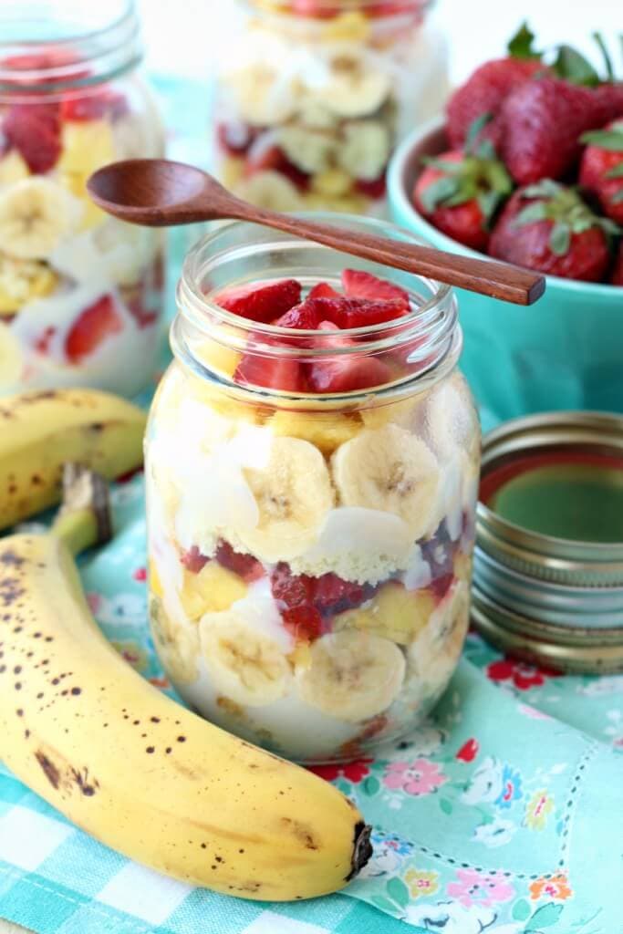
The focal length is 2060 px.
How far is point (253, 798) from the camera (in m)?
0.478
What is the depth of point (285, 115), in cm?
69.8
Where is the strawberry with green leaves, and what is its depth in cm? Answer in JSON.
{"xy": [463, 190], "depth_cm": 62.9}
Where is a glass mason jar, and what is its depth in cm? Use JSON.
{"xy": [310, 506], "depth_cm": 49.1}
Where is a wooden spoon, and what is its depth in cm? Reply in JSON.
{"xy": [210, 200], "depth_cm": 53.4}
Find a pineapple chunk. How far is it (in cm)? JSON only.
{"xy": [391, 614], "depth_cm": 50.9}
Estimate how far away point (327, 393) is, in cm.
48.8
